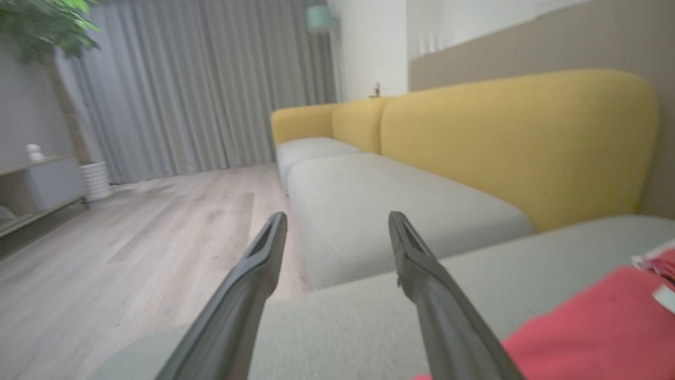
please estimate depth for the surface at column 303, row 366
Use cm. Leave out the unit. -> 27.6
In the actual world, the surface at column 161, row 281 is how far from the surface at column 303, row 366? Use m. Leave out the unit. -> 1.115
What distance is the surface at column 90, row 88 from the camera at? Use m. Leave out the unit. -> 2.743
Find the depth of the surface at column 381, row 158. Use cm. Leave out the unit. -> 136.9
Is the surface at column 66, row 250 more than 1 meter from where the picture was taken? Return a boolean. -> True
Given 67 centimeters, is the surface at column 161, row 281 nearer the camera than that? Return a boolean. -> False
